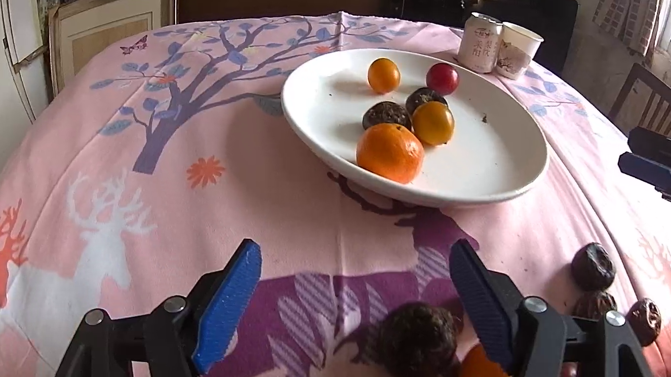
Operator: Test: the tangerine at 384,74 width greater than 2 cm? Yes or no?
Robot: yes
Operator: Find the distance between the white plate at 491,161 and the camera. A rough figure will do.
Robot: Close to 0.26 m.
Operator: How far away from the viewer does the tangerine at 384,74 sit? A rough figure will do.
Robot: About 0.31 m from the camera.
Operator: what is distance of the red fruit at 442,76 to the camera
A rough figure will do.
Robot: Roughly 0.32 m from the viewpoint.
